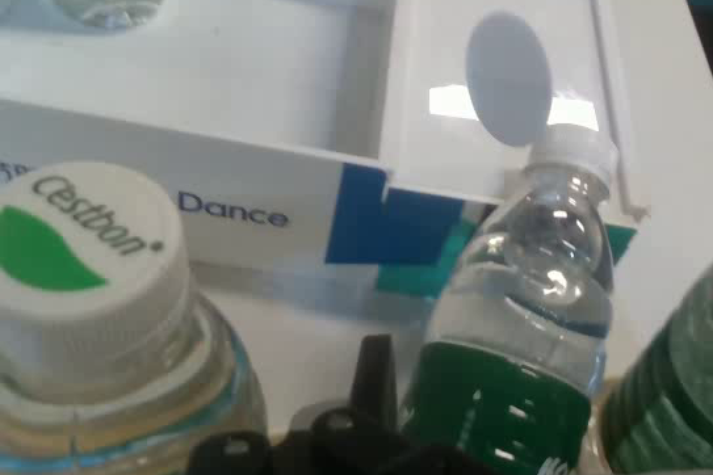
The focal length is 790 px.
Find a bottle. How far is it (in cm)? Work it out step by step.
Location: (508, 373)
Edge pixels: (456, 271), (610, 325)
Size in pixels = √((610 - 456)² + (325 - 271)²) = 163 px
True size ≈ 5.3 cm
Distance from the camera = focal length · true size / size in pixels = 790 · 5.3 / 163 = 25.7 cm
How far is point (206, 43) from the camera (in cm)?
42.3
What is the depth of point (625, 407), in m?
0.275
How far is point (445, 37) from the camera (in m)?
0.356
